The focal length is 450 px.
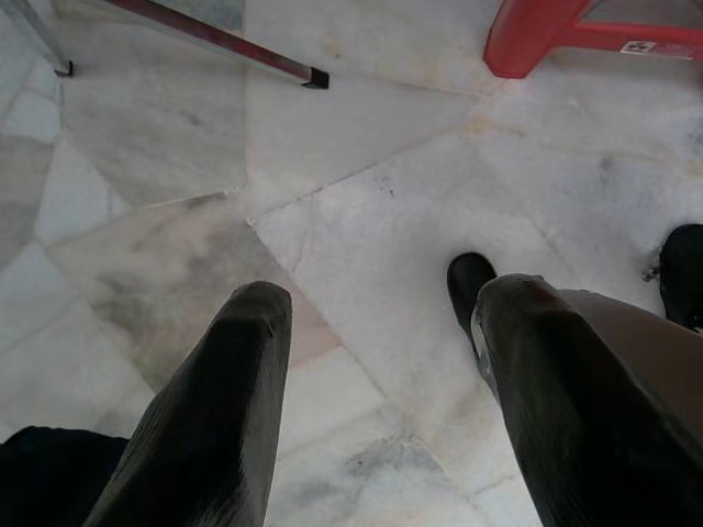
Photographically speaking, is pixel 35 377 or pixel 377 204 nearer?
pixel 377 204

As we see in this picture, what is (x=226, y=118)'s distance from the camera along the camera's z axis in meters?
0.652

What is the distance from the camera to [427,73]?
24.17 inches

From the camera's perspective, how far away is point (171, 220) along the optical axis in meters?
0.677

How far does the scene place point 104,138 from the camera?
2.241 feet

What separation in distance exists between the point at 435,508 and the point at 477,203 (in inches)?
17.89

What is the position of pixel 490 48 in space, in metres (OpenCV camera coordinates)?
(0.173, -0.282, 0.576)

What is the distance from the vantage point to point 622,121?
1.923 feet

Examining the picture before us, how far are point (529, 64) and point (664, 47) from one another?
140mm

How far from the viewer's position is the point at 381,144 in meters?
0.628

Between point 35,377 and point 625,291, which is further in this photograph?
point 35,377

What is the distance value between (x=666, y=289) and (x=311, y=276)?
48.3cm

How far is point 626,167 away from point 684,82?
0.125m

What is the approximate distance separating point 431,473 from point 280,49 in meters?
0.658

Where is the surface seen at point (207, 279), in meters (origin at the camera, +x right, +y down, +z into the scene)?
(-0.230, 0.022, 0.677)

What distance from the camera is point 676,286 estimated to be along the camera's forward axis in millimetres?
579

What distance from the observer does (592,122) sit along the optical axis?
59.1 centimetres

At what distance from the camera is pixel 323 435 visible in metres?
0.671

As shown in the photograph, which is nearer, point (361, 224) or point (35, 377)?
point (361, 224)

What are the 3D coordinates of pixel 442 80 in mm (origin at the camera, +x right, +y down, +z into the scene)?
(117, -255, 612)

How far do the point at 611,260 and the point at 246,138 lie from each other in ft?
1.776
